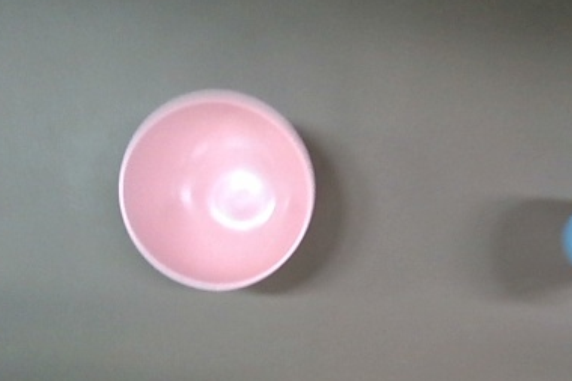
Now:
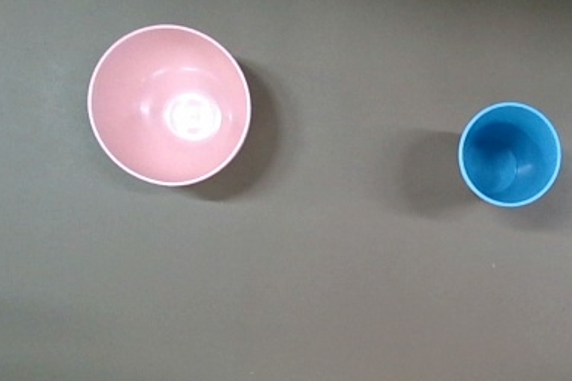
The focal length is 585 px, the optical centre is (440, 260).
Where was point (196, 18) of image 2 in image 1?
[241, 80]
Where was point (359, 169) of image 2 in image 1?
[442, 249]
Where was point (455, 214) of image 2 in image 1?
[560, 297]
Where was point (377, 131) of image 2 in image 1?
[462, 202]
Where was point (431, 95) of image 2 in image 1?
[526, 155]
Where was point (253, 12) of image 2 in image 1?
[309, 68]
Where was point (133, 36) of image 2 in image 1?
[169, 111]
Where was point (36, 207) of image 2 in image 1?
[65, 313]
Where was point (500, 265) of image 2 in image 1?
out of view
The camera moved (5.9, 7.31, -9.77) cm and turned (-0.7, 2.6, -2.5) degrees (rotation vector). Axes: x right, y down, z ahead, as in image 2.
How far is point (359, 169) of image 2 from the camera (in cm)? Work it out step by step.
Same point in image 1: (442, 249)
Lens distortion: small
With the camera's turn undone = (442, 249) rotated by (0.7, -2.6, 2.5) degrees = (416, 241)
Shift in y = 241 - 169 = 72 px
Pixels from centre = 241 - 260 = -19 px
Depth = (focal length * move down - pixels from centre * move ahead) / shift = (585 * 7.31 - (-19) * (-9.77)) / 72 = (4276.35 - 185.63) / 72 = 4090.72 / 72 = 56.8 cm
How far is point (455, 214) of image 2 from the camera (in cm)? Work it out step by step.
Same point in image 1: (560, 297)
Lens distortion: small
With the camera's turn undone = (560, 297) rotated by (0.7, -2.6, 2.5) degrees = (531, 294)
Shift in y = 294 - 214 = 80 px
Pixels from centre = 294 - 260 = 34 px
Depth = (focal length * move down - pixels from centre * move ahead) / shift = (585 * 7.31 - 34 * (-9.77)) / 80 = (4276.35 - (-332.18)) / 80 = 4608.53 / 80 = 57.6 cm
